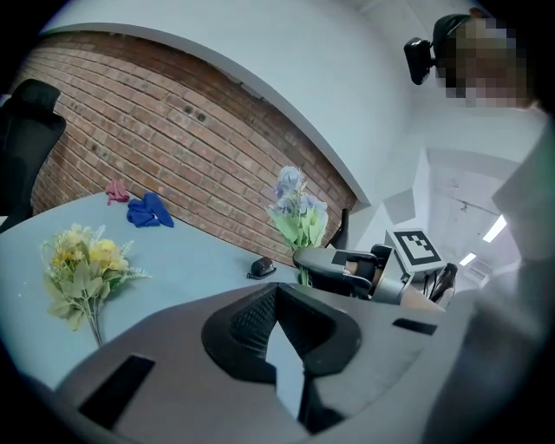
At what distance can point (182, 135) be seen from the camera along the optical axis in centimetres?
42.3

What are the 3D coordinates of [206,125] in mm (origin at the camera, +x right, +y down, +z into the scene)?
(-293, -402, 446)

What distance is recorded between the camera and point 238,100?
1.484ft

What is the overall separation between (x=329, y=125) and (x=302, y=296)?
683 mm

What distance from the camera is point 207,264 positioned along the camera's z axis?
1.297ft

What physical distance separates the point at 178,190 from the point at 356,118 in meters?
0.974

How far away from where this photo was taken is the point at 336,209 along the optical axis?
86.1 centimetres

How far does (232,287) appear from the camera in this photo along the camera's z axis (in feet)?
1.225

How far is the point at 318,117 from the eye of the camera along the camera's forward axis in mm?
473

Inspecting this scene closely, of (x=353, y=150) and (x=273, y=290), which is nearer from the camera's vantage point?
(x=273, y=290)

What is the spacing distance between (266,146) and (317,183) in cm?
36.2

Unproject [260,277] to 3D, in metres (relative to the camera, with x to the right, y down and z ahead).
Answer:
(-0.061, 0.231, 0.496)

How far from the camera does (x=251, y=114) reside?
0.495 metres

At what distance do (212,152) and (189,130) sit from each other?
0.140 m

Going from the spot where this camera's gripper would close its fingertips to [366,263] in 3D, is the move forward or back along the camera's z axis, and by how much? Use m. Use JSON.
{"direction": "forward", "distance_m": 0.022}

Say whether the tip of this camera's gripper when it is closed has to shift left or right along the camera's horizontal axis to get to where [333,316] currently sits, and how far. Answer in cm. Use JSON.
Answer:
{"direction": "right", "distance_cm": 2.1}

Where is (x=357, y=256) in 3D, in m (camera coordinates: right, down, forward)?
(0.098, 0.044, 0.138)

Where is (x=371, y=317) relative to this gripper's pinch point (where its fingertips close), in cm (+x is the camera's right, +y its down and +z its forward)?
(3.7, -0.7, -6.5)

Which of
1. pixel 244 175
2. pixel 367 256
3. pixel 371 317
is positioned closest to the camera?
pixel 371 317

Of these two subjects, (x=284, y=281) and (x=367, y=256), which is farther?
(x=284, y=281)

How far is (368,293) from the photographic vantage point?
0.384 ft

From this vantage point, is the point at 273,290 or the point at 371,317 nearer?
the point at 371,317

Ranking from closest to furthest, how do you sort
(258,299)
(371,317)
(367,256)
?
(371,317), (258,299), (367,256)

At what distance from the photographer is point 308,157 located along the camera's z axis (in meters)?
0.664

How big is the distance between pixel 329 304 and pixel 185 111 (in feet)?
2.397

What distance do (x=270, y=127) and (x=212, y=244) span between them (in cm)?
60.1

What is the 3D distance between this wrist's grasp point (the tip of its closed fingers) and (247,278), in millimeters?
408
